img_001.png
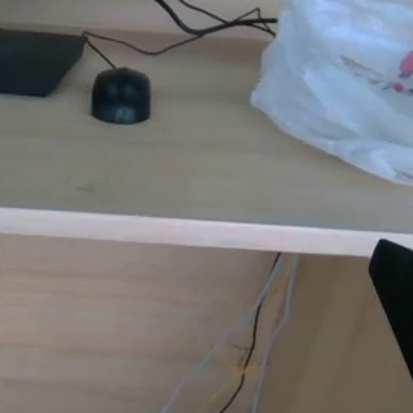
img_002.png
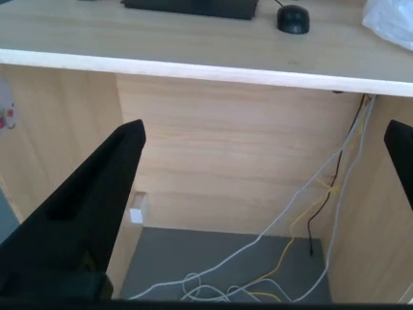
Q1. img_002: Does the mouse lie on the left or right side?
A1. right

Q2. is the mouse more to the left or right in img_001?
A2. left

